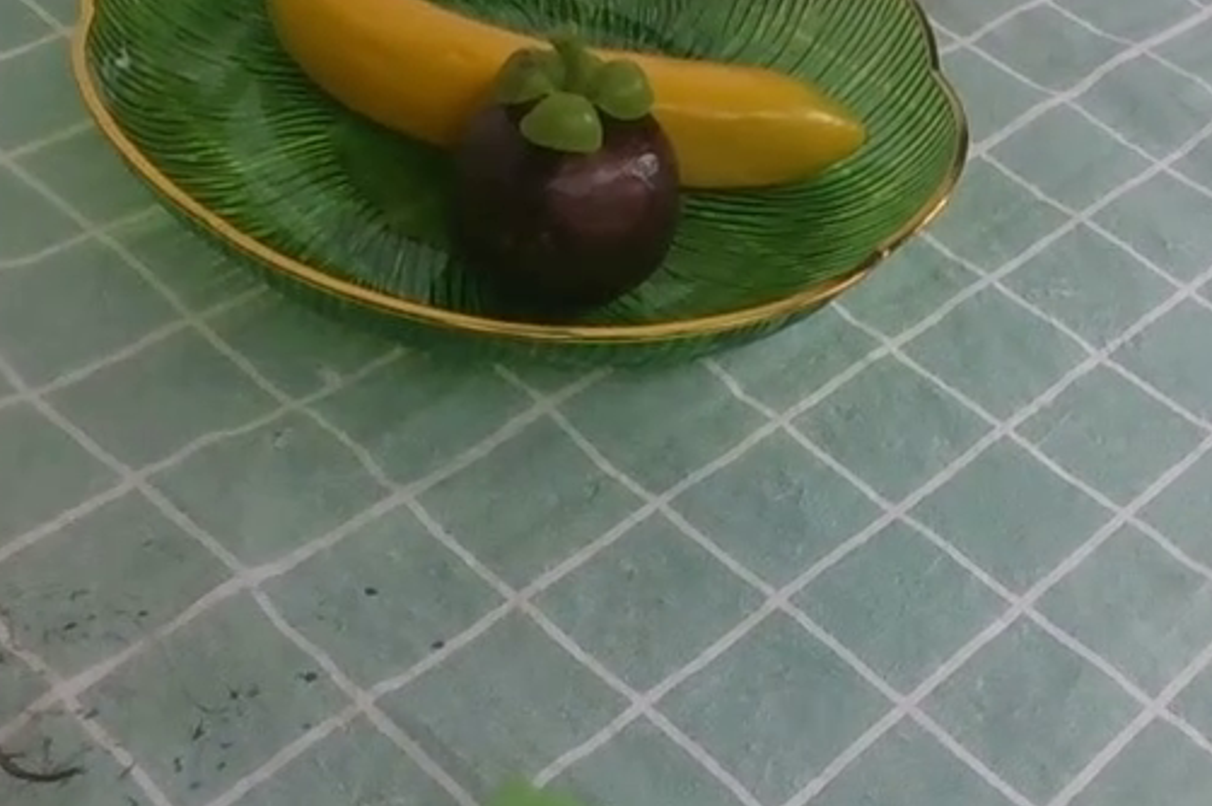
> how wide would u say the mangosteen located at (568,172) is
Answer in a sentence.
It measures about 2.3 in.
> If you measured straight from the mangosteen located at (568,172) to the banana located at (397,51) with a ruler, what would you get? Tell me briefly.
Around 3.2 in, point to point.
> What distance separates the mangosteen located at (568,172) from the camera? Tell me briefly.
About 21.0 in.
